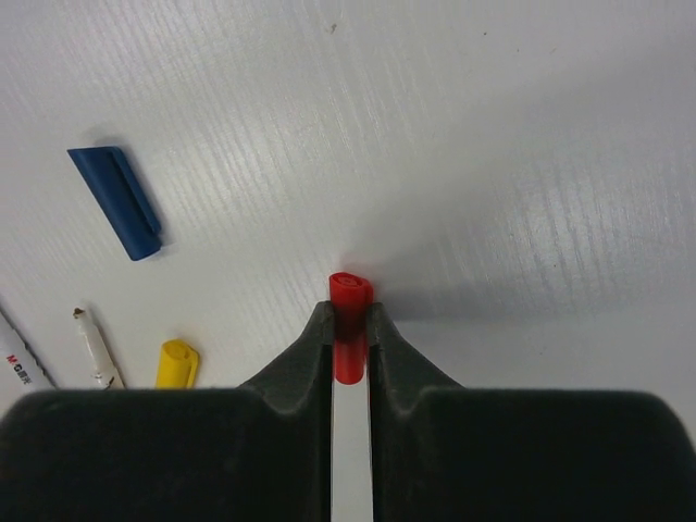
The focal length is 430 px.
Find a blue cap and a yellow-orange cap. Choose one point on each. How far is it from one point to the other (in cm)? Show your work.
Blue cap: at (104, 169), depth ≈ 14.0 cm
Yellow-orange cap: at (177, 369), depth ≈ 17.1 cm
Difference across the image ≈ 7.4 cm
Depth difference = 17.1 - 14.0 = 3.1 cm
Straight-line distance = √(difference across the image² + depth difference²) = √(7.4² + 3.1²) = 8.0 cm
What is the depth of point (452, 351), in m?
0.15
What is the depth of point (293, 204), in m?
0.14
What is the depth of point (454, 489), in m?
0.04
